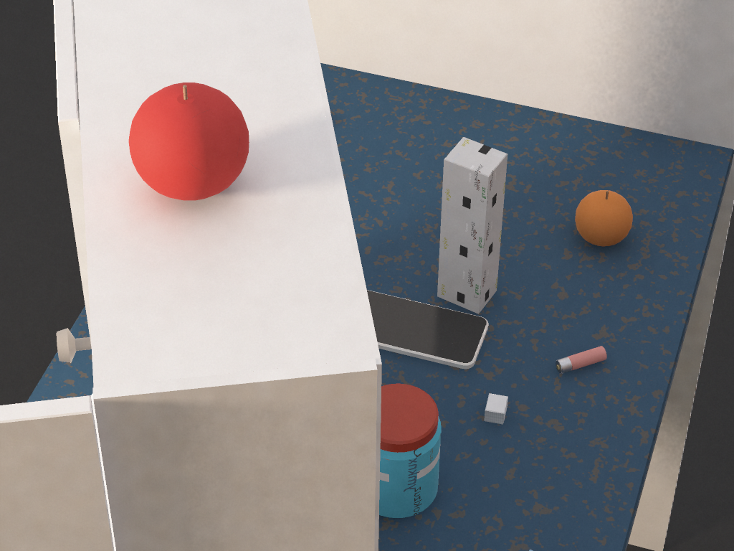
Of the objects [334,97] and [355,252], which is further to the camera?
[334,97]

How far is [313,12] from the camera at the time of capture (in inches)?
82.01

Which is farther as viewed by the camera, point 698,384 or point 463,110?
point 698,384

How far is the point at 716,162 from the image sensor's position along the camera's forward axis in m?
2.011

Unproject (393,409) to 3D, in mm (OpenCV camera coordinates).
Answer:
(23, 119, 1609)

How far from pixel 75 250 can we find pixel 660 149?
1.250 metres

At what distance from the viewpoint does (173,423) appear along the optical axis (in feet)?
3.614

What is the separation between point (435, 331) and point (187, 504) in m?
0.686

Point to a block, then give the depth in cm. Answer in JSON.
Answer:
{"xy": [496, 408], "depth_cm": 173.1}

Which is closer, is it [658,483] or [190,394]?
[190,394]

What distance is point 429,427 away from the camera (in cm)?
159.4

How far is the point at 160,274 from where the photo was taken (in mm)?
1151

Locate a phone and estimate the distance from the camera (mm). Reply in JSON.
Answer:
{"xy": [426, 331], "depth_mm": 1814}

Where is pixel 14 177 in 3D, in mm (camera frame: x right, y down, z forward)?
(-602, -167, 3100)

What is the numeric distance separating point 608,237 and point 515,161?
0.176 meters

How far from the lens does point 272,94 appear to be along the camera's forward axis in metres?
1.279

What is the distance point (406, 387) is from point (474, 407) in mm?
147

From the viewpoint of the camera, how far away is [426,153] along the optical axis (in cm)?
201.9

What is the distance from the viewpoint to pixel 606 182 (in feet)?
6.516
